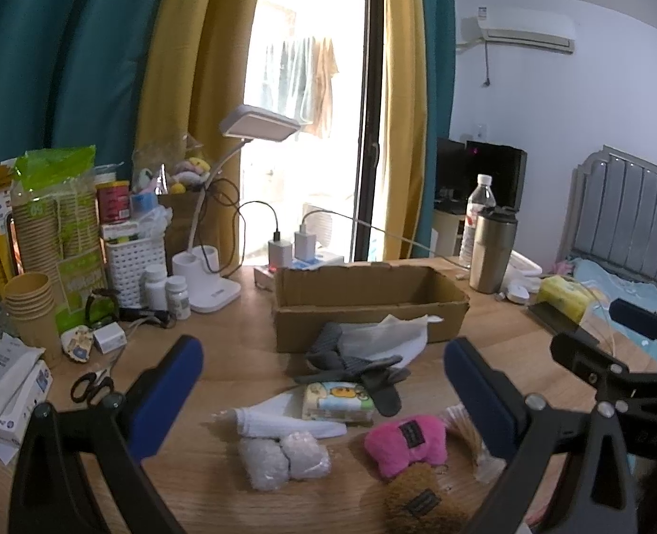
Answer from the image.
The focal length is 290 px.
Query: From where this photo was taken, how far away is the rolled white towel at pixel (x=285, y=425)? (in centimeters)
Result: 21.6 cm
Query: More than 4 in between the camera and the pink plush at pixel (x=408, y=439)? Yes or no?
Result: Yes
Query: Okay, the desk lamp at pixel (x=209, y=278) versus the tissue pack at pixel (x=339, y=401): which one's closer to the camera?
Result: The tissue pack
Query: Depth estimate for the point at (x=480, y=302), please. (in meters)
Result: 0.497 m
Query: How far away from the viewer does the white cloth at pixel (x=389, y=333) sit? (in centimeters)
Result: 30.6 cm
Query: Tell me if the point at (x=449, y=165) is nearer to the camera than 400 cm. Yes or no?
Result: Yes
